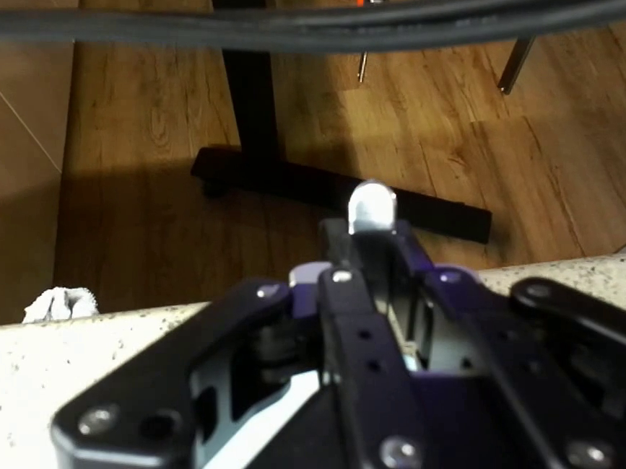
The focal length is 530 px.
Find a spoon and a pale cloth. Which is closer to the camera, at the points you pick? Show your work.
Spoon: pixel (372, 207), depth ≈ 16.3 cm
Pale cloth: pixel (61, 305), depth ≈ 34.6 cm
Comparison: 16.3 < 34.6
Closer: spoon
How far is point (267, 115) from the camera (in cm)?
93.2
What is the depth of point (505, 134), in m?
1.294
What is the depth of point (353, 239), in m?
0.155
